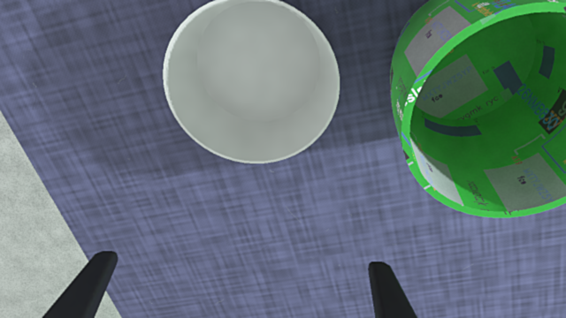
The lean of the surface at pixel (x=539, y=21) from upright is 12 degrees.
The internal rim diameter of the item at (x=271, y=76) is 7.0 cm.
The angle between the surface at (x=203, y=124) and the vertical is 13 degrees.
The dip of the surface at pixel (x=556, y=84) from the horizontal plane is 82 degrees.
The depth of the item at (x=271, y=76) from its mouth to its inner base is 2.8 cm.
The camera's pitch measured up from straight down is 30 degrees.
